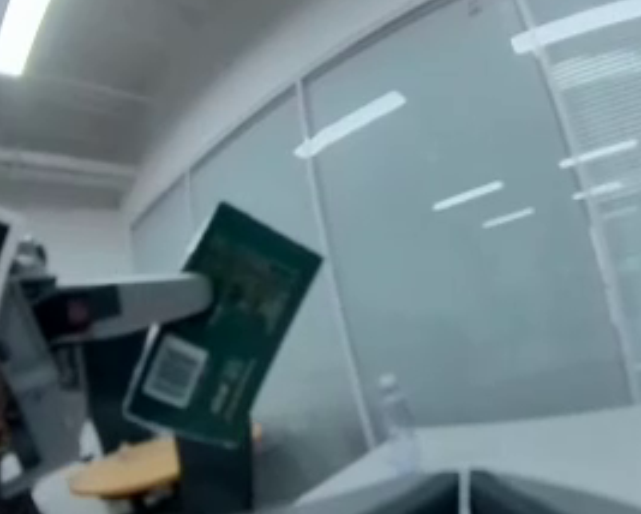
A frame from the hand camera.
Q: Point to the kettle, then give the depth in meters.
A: not visible
Q: pixel <356, 181> further from lens than the lifted pack at <219, 320>
Return a boolean.
A: true
